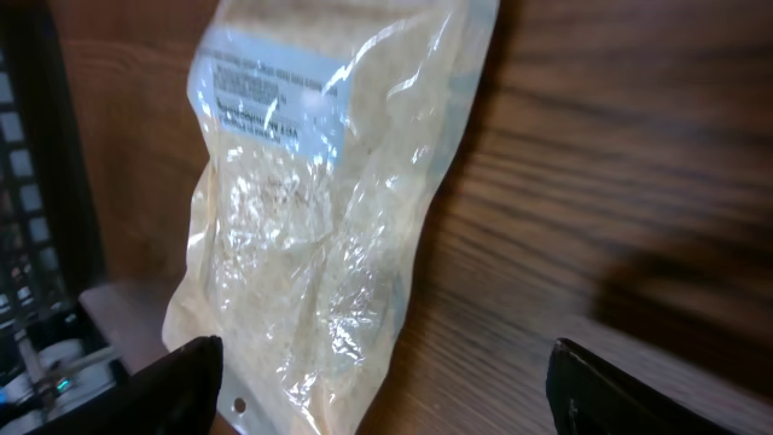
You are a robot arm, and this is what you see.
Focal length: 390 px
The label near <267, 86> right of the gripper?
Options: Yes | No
No
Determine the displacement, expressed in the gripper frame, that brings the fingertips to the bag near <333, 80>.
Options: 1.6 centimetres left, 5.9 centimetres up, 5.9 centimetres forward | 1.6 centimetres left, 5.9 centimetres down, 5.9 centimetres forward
1.6 centimetres left, 5.9 centimetres up, 5.9 centimetres forward
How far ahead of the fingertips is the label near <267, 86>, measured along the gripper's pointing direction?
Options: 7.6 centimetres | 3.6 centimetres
7.6 centimetres
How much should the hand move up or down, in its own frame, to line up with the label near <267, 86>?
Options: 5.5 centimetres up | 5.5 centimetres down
5.5 centimetres up
